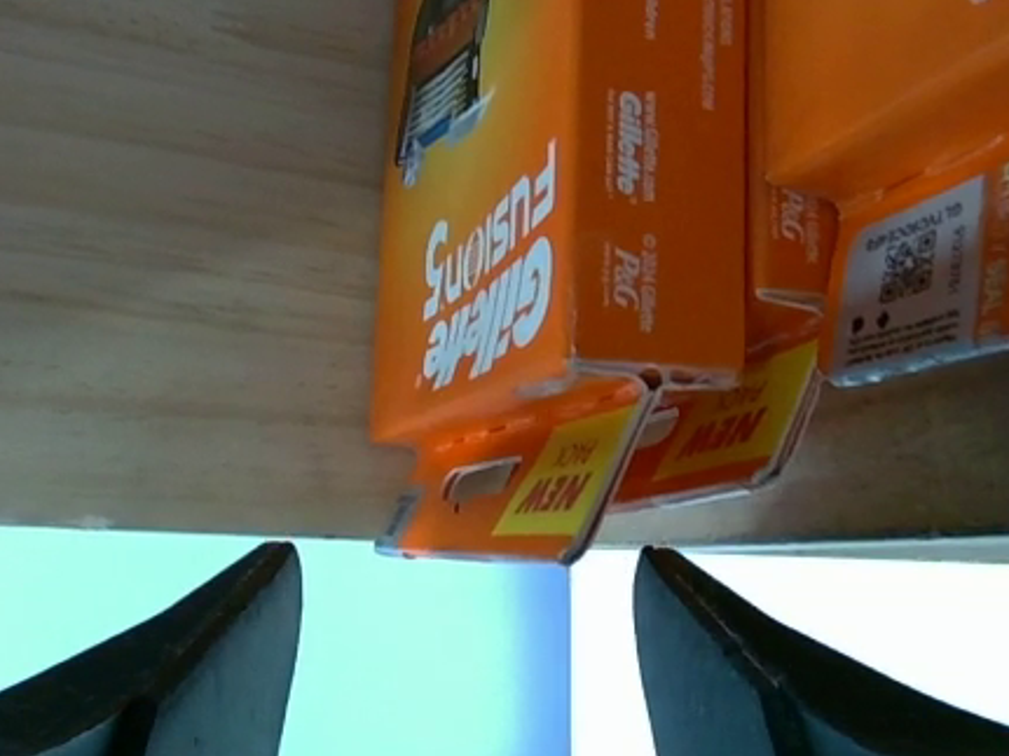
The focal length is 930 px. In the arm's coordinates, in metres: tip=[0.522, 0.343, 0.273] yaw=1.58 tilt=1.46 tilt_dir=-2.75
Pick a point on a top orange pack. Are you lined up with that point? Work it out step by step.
Top orange pack: pixel (944, 5)
Spot straight below the gripper: (466, 551)
Error right in the picture ≈ 0.086 m
Error up in the picture ≈ 0.041 m
Picture right, in the arm's axes = (cos(yaw), sin(yaw)) = (cos(1.58), sin(1.58)) = (-0.009, 1.000)
Picture up, in the arm's axes = (-sin(yaw), cos(yaw)) = (-1.000, -0.009)
Move = error right × picture right + error up × picture up = 0.086 × (-0.009, 1.000) + 0.041 × (-1.000, -0.009) = (-0.042, 0.086) m
Target = tip + move = (0.522, 0.343) + (-0.042, 0.086) = (0.480, 0.429) m
Length of the move = √((-0.042)² + 0.086²) = 0.096 m
Lined up (within 0.02 m)? 0.096 ≥ 0.02, so no
